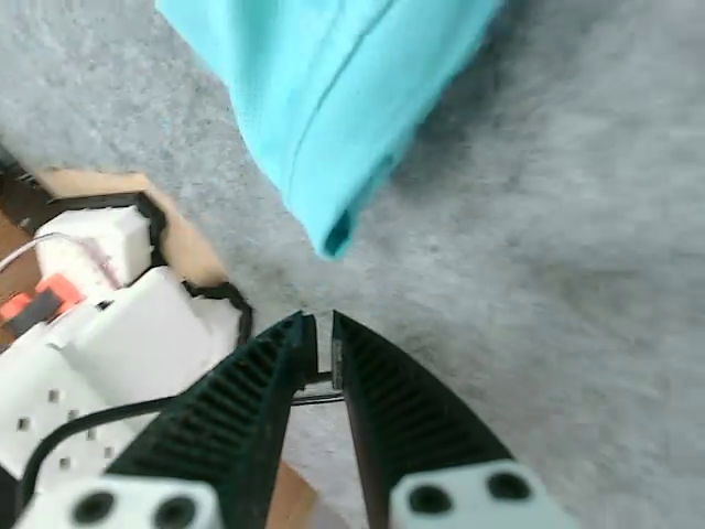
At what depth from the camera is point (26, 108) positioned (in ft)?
0.644

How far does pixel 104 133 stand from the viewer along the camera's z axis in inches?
7.38

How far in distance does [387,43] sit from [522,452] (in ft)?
0.557

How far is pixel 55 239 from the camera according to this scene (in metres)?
0.225

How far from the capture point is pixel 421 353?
189mm

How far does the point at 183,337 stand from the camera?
0.205 m

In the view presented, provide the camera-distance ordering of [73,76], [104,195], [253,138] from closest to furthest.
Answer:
1. [253,138]
2. [73,76]
3. [104,195]

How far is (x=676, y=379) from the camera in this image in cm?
15.0

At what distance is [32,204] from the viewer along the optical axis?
236 millimetres

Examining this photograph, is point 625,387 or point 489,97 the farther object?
point 625,387

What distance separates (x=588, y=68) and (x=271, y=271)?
0.418ft

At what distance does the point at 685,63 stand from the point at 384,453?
99 millimetres

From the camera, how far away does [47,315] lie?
0.245 m

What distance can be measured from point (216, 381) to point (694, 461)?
16.3 cm

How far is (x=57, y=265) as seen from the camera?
9.48 inches

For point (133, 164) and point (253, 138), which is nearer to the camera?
point (253, 138)

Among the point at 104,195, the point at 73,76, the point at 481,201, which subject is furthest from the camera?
the point at 104,195

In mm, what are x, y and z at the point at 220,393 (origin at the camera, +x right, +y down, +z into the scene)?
(-25, 27, 100)

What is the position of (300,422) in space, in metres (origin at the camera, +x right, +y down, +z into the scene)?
(-0.024, 0.085, 0.260)

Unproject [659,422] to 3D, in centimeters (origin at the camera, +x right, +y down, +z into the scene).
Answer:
(10.2, 5.3, 16.3)

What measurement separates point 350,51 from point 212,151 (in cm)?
9.0

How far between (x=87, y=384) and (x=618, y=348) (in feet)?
0.572

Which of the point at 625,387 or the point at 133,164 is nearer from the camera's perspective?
the point at 625,387
